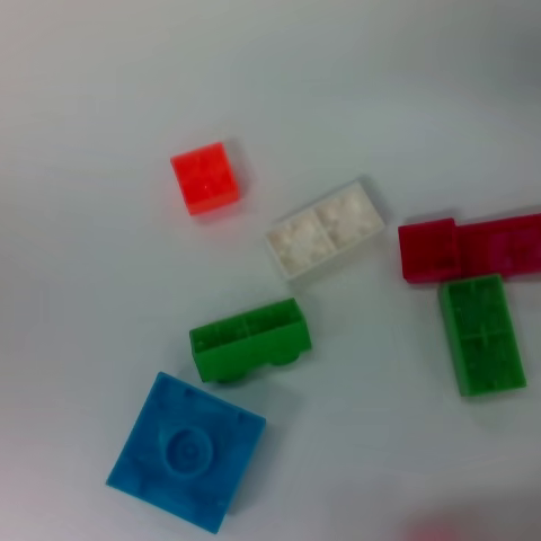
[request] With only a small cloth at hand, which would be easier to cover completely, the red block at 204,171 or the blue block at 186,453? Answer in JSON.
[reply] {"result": "the red block"}
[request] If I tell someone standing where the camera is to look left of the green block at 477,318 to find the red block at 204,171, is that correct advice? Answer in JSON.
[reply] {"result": "yes"}
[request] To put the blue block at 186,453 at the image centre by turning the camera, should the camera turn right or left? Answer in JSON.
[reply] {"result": "left"}
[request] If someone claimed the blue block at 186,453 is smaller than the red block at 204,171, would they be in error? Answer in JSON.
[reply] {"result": "yes"}
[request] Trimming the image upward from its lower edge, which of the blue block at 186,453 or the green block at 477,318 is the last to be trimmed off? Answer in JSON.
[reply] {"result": "the green block"}
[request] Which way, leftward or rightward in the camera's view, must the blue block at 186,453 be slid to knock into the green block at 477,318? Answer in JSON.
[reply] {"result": "rightward"}
